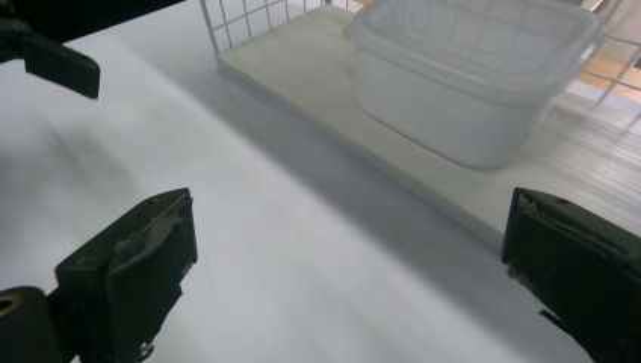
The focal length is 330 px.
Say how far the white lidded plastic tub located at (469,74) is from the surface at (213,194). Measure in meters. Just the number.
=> 0.168
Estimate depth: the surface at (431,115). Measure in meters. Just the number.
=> 0.196
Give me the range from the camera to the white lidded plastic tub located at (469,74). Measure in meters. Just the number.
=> 0.162
